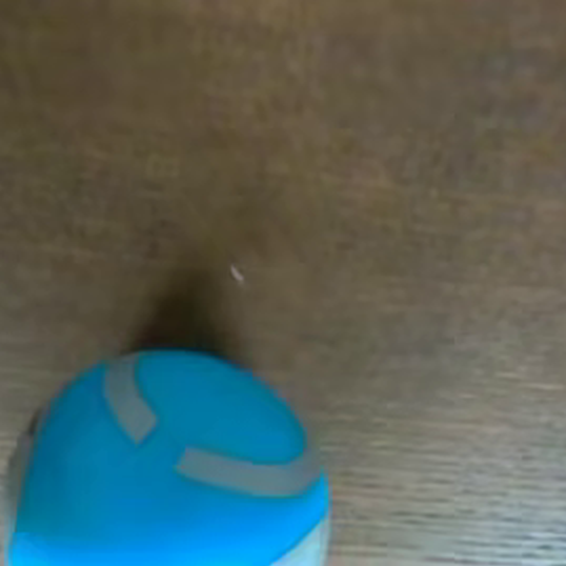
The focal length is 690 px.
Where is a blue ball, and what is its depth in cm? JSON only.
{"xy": [169, 489], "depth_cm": 10.5}
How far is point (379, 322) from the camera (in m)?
0.15
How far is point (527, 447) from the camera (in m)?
0.15
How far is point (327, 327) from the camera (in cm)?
15.2
